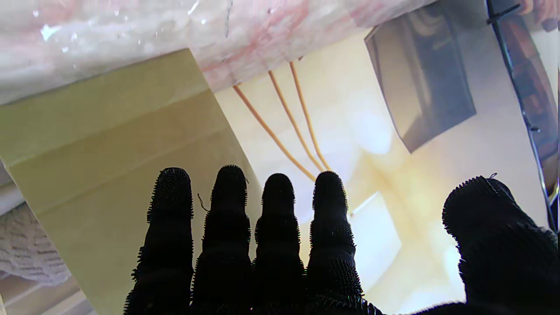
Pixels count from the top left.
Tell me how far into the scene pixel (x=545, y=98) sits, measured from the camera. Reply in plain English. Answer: In this image, the depth of pixel (x=545, y=98) is roughly 131.4 cm.
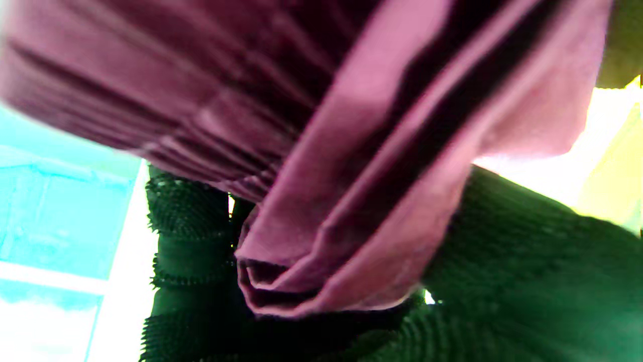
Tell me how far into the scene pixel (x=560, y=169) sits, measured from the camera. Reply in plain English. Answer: In this image, the depth of pixel (x=560, y=169) is roughly 52.5 cm.
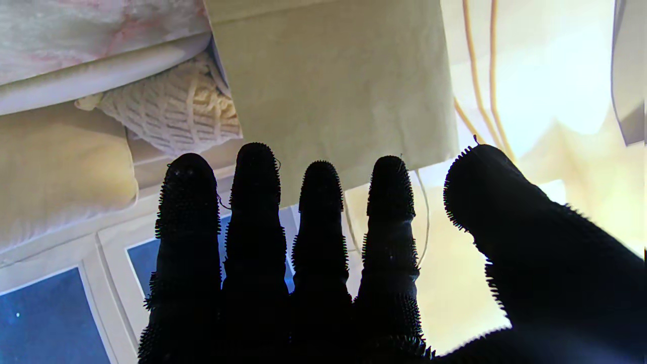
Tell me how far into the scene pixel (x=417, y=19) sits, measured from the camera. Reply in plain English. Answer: In this image, the depth of pixel (x=417, y=19) is roughly 25.2 cm.
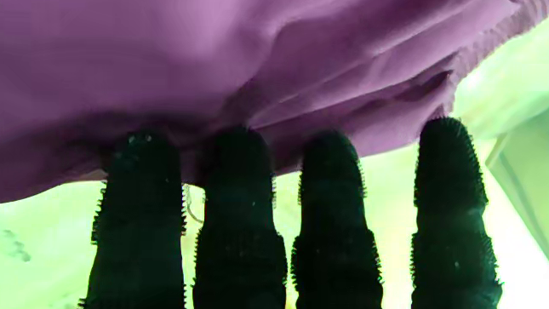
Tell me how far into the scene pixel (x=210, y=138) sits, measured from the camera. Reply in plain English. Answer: In this image, the depth of pixel (x=210, y=138) is roughly 13.1 cm.
